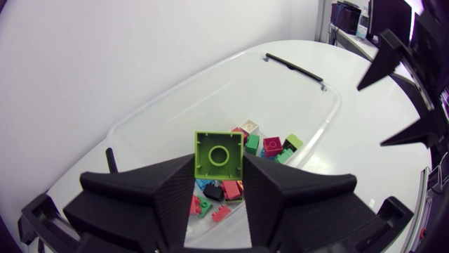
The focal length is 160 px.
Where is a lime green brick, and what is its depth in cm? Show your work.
Pixel: (219, 154)
Edges: (218, 179), (219, 132)
Size in the image = √((219 − 218)² + (179 − 132)²) = 47 px
Physical size ≈ 3.1 cm
Depth = focal length × physical size ÷ size in the image = 160 × 3.1 ÷ 47 = 10.6 cm
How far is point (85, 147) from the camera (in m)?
0.384
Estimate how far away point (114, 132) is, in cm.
18.3
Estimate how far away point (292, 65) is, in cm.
21.4
